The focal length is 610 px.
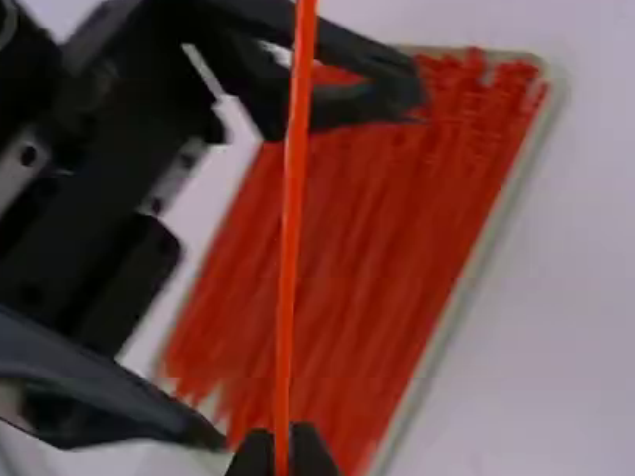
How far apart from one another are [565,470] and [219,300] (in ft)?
1.021

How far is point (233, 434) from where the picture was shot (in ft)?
1.569

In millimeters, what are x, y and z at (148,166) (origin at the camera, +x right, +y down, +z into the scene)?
(-53, -23, 190)

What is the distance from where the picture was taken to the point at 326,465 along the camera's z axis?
7.8cm

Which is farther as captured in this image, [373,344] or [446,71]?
[446,71]

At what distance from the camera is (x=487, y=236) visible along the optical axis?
0.394 m

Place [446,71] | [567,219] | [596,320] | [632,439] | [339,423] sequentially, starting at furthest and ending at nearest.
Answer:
[446,71] → [339,423] → [567,219] → [596,320] → [632,439]

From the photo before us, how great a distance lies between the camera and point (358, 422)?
0.406 m

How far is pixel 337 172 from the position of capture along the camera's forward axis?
494 mm

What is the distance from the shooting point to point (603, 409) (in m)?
0.324

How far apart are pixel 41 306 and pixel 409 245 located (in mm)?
292

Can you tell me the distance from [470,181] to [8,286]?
12.35 inches

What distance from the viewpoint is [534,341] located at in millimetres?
360

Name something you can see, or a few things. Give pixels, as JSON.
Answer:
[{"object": "cable tie", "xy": [298, 164]}]

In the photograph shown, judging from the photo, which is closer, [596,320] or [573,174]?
[596,320]

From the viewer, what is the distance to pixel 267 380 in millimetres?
471

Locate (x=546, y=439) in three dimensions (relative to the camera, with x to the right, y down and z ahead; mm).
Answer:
(123, 108, 337)

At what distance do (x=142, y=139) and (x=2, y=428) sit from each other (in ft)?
2.248
